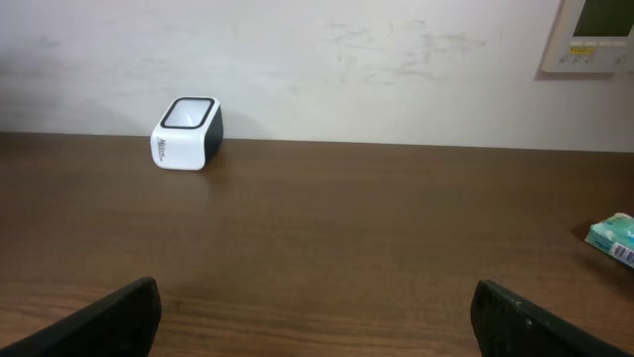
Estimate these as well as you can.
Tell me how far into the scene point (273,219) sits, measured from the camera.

16.2 in.

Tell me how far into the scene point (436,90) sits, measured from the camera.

22.7 in.

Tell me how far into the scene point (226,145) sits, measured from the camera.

24.3 in.

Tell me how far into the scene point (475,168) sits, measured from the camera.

21.4 in.

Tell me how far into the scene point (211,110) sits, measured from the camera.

21.6 in.

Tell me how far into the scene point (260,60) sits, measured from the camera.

22.6 in.

